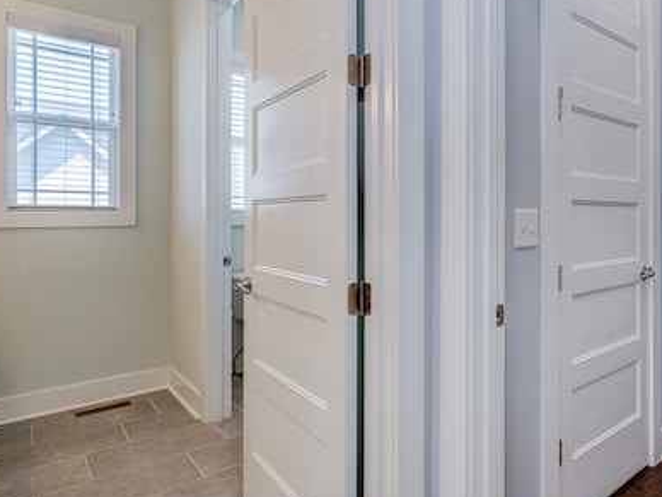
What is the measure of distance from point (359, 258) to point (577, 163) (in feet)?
3.02

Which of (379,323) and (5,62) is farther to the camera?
(5,62)

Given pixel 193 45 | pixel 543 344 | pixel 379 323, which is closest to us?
pixel 379 323

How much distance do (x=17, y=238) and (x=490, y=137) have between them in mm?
2850

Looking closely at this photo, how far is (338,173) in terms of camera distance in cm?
125

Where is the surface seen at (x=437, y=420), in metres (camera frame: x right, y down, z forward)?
(0.29, 0.46, 1.24)

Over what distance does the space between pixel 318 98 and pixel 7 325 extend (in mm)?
2536

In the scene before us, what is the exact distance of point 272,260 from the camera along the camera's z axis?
1.67 meters

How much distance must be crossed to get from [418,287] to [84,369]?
2.70 m

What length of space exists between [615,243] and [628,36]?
2.85 ft

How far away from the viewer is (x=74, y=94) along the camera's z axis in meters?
3.08

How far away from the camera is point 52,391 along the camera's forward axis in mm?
3108

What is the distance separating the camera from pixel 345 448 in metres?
1.27

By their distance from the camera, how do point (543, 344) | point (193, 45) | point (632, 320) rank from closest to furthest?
point (543, 344), point (632, 320), point (193, 45)

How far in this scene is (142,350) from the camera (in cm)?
334

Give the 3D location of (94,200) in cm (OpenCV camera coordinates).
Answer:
(-142, -30, 317)

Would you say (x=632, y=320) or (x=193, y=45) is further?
(x=193, y=45)

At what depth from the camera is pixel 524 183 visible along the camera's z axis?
1.35 metres

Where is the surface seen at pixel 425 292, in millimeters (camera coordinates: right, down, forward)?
(260, 118, 1225)

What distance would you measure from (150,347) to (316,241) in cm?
237

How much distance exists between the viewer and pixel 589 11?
1545 millimetres

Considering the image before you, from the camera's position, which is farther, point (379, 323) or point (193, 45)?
point (193, 45)

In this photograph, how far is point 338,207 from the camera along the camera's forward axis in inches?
49.2
